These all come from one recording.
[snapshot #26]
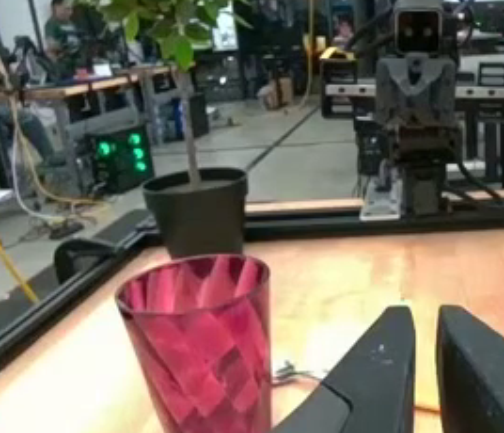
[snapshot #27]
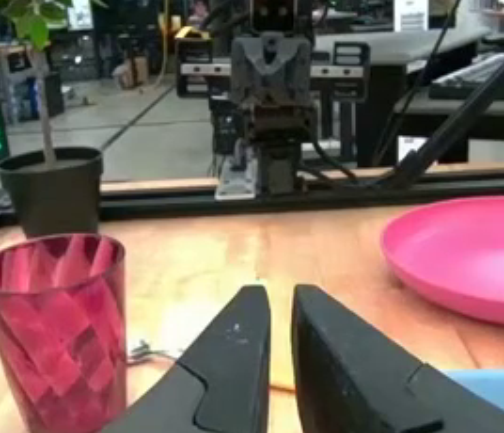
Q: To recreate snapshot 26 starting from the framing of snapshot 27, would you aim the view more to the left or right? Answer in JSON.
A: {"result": "left"}
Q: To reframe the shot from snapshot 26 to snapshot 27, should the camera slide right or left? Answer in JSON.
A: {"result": "right"}
